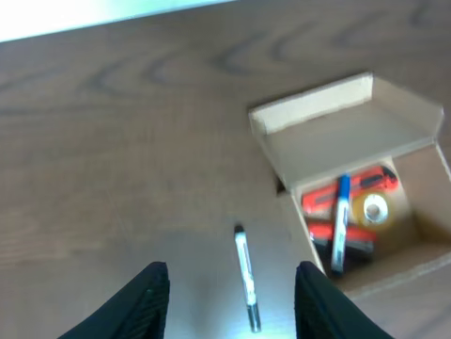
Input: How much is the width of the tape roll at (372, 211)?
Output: Roughly 0.056 meters.
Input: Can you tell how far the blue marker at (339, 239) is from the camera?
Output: Roughly 0.412 meters.
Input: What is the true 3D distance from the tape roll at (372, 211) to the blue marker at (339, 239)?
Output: Roughly 0.080 meters.
